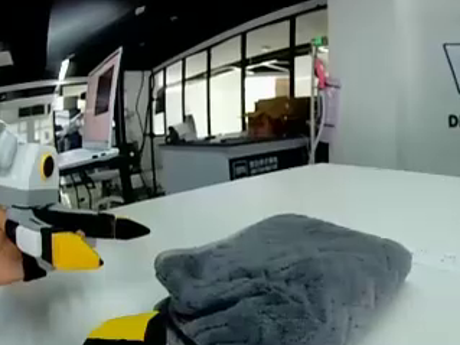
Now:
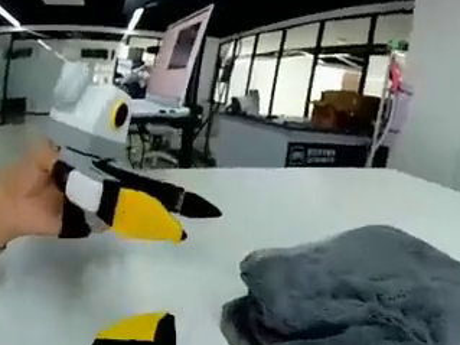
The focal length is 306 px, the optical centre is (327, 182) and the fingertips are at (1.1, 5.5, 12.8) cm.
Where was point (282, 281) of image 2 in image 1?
[187, 274]
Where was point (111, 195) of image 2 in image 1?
[47, 240]
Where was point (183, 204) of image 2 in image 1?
[116, 229]
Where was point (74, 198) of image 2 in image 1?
[23, 248]
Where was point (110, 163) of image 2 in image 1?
[50, 208]
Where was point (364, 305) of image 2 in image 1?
[250, 281]
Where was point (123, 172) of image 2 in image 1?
[61, 214]
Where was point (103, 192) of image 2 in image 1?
[41, 239]
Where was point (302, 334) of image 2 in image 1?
[202, 312]
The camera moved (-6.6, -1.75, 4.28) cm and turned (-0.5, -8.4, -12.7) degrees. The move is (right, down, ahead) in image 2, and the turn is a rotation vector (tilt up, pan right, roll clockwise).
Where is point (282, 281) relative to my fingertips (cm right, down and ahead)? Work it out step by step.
Same point in image 1: (187, 274)
Lens distortion: too large to triangulate
Estimated depth ≈ 20.4 cm
Right of the camera ≈ -3.1 cm
Down from the camera ≈ 6.9 cm
From the fingertips = (right, down, depth) - fingertips = (-3.1, 6.9, 20.4) - (1.1, 5.5, 12.8) = (-4.2, 1.4, 7.6) cm
Between the fingers? no
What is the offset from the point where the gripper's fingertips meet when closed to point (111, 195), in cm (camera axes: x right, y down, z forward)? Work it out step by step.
Same point in image 1: (47, 240)
Lens distortion: too large to triangulate
Estimated depth ≈ 17.5 cm
Right of the camera ≈ -15.1 cm
Down from the camera ≈ 0.9 cm
From the fingertips = (right, down, depth) - fingertips = (-15.1, 0.9, 17.5) - (1.1, 5.5, 12.8) = (-16.2, -4.6, 4.7) cm
Between the fingers? no
